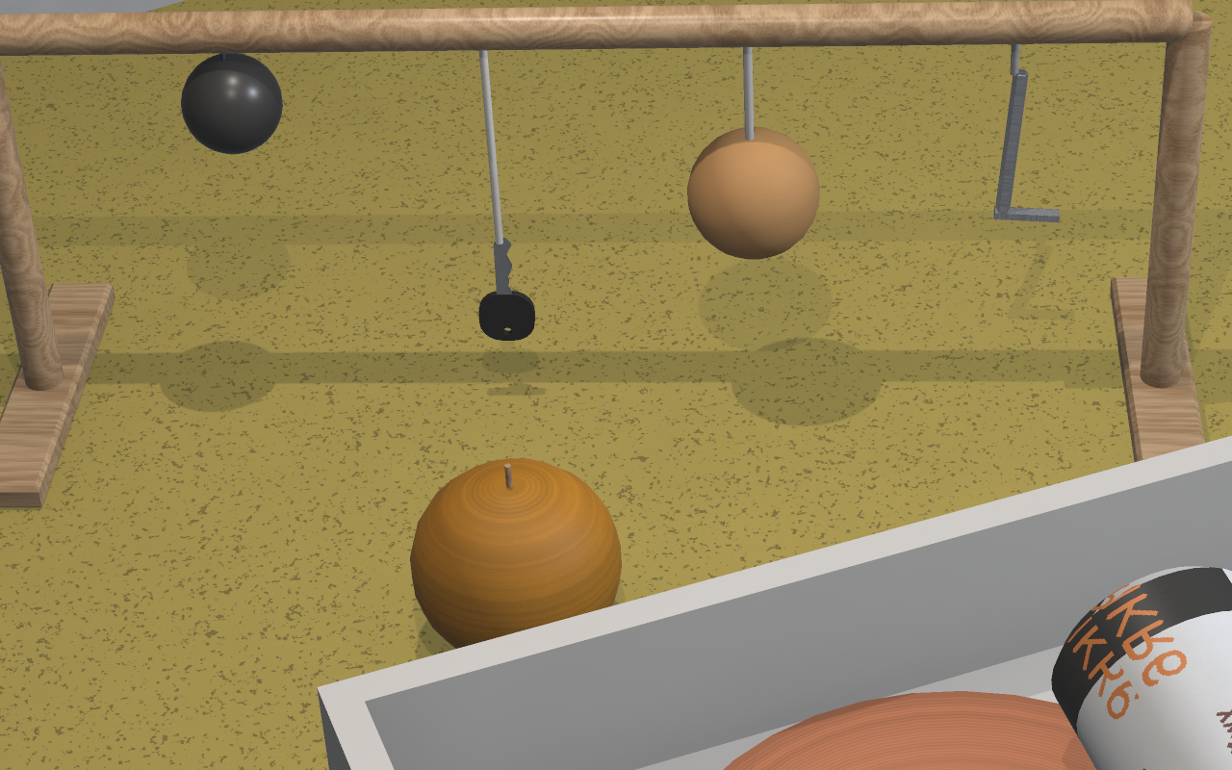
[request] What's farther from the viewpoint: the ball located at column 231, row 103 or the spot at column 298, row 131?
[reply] Probably the spot at column 298, row 131.
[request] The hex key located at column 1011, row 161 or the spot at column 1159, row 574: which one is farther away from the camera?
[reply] I'd go with the hex key located at column 1011, row 161.
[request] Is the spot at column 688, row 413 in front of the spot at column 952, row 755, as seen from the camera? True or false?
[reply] false
